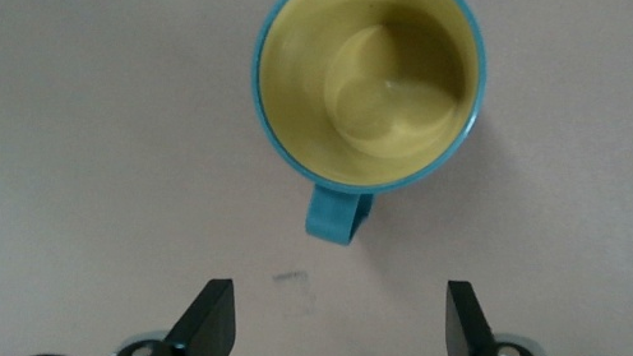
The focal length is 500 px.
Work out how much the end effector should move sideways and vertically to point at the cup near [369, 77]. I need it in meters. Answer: 0.010 m to the right, 0.083 m up
